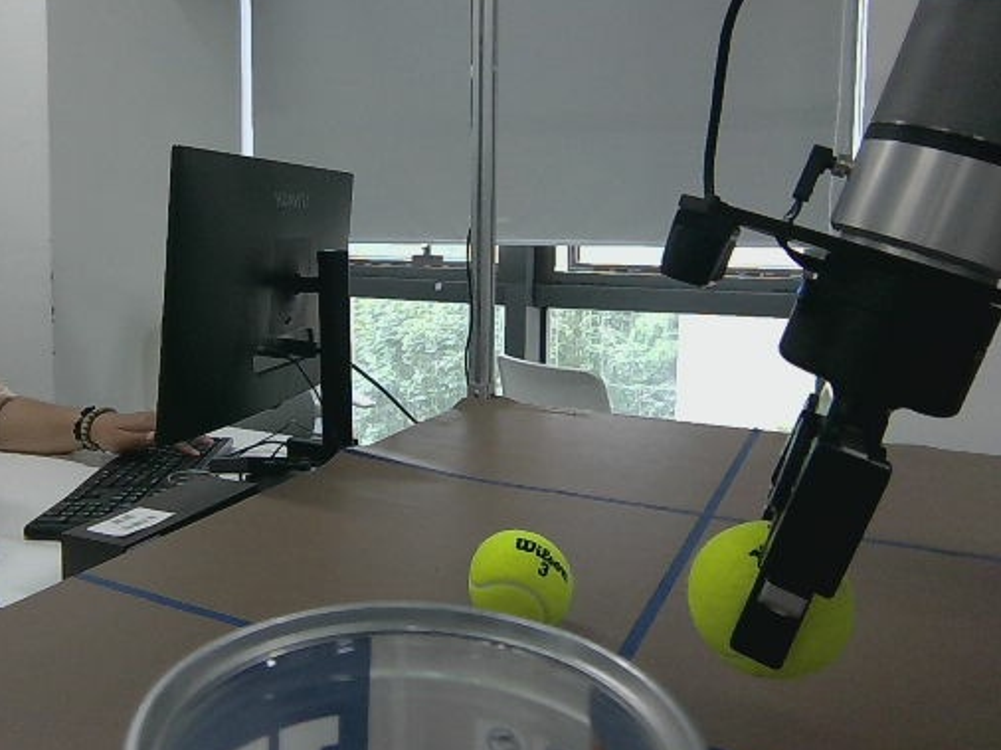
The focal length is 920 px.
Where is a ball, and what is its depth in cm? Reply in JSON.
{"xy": [519, 572], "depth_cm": 59.0}
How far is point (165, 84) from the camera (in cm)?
255.9
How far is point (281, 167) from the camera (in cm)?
116.0
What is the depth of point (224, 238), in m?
1.029
